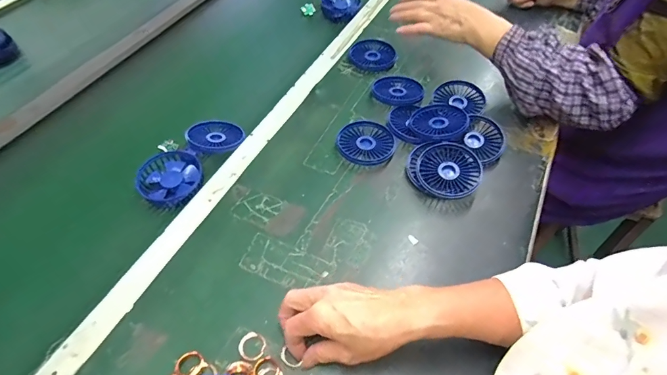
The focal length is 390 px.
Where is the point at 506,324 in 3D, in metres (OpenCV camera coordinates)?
(0.159, 0.126, 0.359)

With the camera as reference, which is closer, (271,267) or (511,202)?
(271,267)

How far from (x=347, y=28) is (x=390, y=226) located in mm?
473

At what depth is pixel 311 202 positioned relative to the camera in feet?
1.779

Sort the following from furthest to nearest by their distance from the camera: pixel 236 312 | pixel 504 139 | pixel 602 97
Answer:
pixel 504 139 > pixel 602 97 > pixel 236 312

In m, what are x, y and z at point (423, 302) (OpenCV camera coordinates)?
(0.086, 0.110, 0.376)

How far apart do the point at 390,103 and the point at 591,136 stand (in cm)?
35.9

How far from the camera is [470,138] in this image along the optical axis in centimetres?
59.2

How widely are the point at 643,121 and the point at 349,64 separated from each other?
49.2 cm

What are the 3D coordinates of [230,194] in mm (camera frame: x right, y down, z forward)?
(-142, 9, 549)

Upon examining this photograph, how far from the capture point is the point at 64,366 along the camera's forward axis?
0.430m

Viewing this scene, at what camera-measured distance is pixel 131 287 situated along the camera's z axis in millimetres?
476

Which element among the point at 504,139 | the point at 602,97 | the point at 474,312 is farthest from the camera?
the point at 504,139

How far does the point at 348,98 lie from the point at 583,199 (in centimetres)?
47.6

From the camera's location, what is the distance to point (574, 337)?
0.266 metres

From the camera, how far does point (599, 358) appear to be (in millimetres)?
247

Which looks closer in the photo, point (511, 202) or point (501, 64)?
point (511, 202)

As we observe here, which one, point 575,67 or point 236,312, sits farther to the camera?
point 575,67

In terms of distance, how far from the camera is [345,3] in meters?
0.849

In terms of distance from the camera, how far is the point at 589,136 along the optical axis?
0.662 m

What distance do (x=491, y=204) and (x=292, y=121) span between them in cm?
32.3

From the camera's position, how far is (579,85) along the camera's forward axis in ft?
1.758

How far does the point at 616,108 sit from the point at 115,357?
2.239ft
